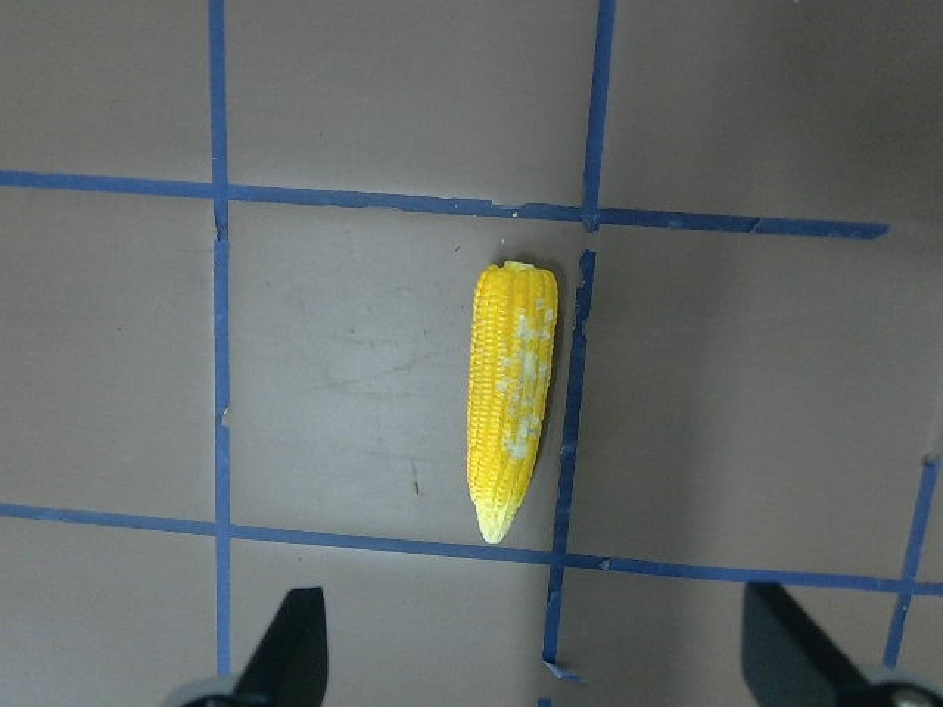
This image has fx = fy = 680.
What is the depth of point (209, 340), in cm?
46.8
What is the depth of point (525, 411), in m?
0.419
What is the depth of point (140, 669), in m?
0.526
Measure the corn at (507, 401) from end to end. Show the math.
True size ~ 18.7 cm
Opposite edges: (495, 543), (519, 262)
Size in pixels = sqrt((519 - 495)**2 + (543 - 262)**2) = 282 px
